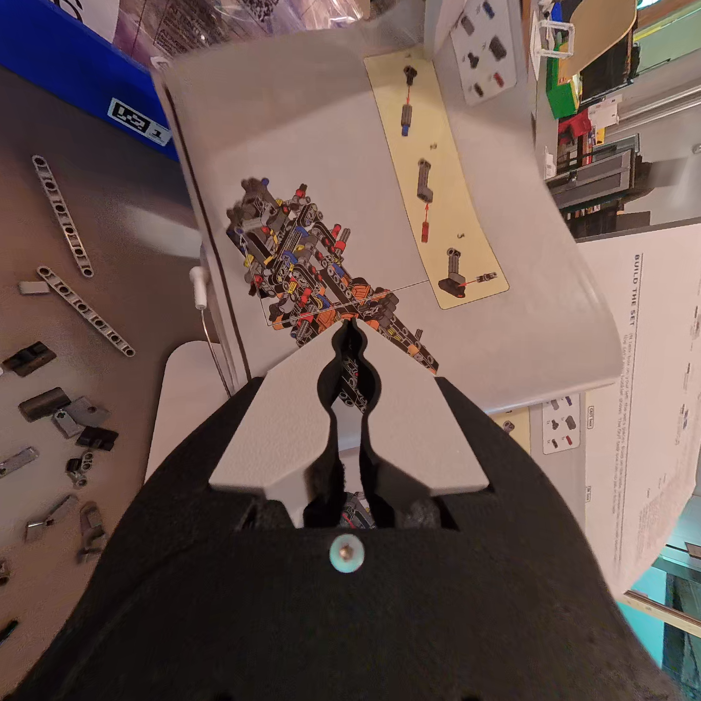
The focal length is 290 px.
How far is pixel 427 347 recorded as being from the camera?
5.94 inches

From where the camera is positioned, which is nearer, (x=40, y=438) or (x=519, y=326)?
(x=519, y=326)

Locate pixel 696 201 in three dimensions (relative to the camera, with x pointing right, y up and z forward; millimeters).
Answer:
(5496, 2364, 4673)

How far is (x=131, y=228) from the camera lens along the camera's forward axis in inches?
10.39

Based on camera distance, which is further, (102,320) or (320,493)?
(102,320)

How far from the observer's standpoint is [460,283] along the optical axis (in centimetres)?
15.4

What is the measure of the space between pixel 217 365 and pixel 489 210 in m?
0.281

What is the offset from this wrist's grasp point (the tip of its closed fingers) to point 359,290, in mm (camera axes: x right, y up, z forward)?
(4, 16, 2)

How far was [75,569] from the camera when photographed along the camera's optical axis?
0.243 m

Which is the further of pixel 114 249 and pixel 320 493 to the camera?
pixel 114 249

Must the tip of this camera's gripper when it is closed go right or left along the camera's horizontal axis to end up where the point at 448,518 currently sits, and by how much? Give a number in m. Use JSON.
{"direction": "right", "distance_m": 0.019}

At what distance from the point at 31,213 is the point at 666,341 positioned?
468 millimetres

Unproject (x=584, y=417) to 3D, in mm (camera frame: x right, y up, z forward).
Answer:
(149, -43, 187)

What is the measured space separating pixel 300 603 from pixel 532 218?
0.621ft

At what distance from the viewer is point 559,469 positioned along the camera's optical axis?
0.192 m

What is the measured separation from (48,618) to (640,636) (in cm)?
763.8

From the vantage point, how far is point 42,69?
20.0cm

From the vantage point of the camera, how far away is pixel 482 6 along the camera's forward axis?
0.484 feet

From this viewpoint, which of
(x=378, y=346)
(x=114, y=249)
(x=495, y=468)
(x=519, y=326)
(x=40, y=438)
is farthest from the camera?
(x=114, y=249)

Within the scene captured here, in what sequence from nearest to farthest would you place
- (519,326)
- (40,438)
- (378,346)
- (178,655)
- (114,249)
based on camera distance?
(178,655) < (378,346) < (519,326) < (40,438) < (114,249)

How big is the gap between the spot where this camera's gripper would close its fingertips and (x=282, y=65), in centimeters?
14.0

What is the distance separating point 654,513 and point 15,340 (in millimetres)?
514

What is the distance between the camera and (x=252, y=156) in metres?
0.153

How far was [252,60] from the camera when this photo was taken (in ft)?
0.504

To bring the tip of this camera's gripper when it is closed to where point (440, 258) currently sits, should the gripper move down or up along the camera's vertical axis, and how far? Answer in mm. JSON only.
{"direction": "up", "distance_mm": 34}

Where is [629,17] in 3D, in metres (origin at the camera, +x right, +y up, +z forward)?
(1.063, 1.269, 1.122)

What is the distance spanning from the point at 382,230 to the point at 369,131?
0.054 m
